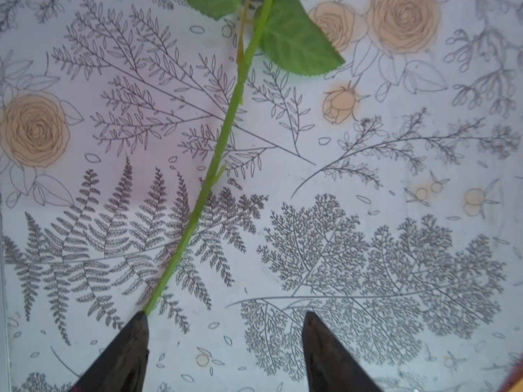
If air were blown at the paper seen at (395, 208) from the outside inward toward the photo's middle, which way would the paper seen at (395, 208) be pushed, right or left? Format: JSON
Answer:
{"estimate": "left"}
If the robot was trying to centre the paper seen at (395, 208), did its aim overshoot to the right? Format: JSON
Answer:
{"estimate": "no"}
